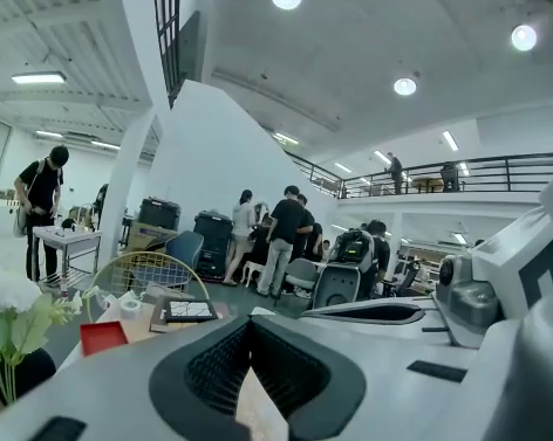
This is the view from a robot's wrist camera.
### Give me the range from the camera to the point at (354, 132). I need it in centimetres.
579.6 cm

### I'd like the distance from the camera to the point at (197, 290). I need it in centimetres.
207.9 cm

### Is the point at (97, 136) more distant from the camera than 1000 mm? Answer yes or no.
yes

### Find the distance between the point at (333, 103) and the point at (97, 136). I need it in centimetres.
670.5 cm

